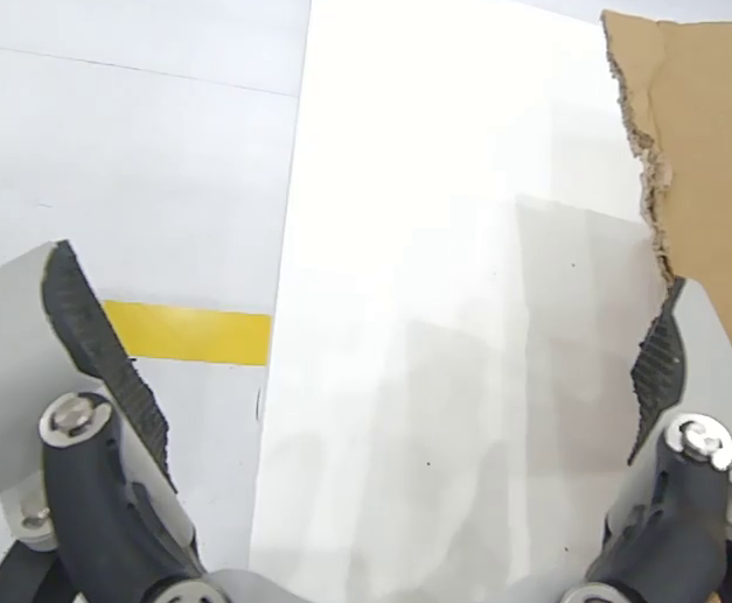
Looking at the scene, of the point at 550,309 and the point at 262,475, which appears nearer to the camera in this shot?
the point at 262,475

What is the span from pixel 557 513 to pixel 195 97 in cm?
120.3

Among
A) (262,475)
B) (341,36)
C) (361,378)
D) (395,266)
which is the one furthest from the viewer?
(341,36)

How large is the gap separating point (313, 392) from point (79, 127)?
109.4 cm

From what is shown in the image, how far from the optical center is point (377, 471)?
0.224 metres

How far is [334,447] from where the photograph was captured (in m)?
0.224

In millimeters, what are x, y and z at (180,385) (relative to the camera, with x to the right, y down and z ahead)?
(-293, 132, 904)

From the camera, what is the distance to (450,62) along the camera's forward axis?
0.376m

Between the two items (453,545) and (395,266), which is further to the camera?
(395,266)

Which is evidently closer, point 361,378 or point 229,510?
point 361,378

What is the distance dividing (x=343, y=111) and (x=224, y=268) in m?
0.743

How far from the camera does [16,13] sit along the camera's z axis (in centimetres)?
120.8

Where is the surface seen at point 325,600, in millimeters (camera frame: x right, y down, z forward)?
(-14, 103, 199)

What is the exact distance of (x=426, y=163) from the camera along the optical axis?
1.043 ft

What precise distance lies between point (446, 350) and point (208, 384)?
727 mm

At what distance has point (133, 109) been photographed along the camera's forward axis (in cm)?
115.5

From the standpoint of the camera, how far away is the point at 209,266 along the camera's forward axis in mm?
1020

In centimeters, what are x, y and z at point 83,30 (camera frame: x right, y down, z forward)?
(-64.5, -61.4, 123.0)

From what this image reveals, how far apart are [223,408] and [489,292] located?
0.706 metres

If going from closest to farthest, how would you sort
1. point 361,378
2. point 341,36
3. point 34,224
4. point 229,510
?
1. point 361,378
2. point 341,36
3. point 229,510
4. point 34,224

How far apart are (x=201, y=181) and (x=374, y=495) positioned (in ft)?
3.268

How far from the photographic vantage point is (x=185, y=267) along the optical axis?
1.006m

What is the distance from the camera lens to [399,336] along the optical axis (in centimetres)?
25.6
